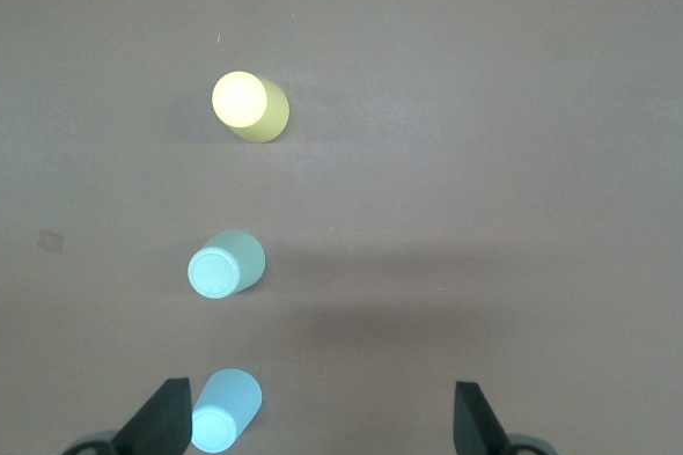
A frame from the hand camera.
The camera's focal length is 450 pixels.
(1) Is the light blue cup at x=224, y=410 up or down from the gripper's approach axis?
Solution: Down
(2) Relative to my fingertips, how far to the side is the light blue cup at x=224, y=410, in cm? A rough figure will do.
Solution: Left by 13 centimetres
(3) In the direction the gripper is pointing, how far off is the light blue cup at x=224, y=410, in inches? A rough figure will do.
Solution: About 12 inches
